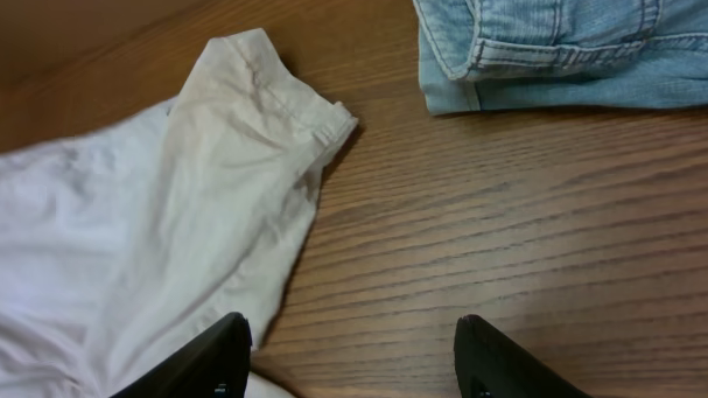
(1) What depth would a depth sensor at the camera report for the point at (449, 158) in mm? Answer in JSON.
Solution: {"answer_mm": 259}
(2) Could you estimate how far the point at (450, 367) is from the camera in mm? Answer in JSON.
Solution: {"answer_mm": 227}
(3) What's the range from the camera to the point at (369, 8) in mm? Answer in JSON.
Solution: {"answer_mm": 316}
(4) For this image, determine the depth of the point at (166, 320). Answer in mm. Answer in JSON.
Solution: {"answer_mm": 296}
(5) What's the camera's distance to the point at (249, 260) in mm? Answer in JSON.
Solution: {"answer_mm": 286}
